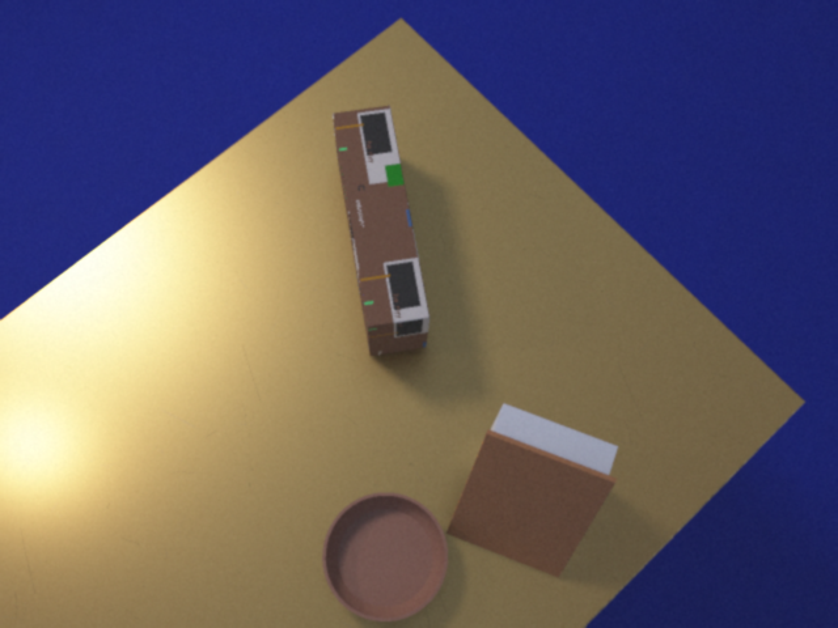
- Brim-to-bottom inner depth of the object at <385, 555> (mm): 26 millimetres
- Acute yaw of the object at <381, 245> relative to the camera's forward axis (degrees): 15 deg
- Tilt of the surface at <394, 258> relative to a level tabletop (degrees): 0 deg
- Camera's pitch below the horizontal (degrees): 72 deg
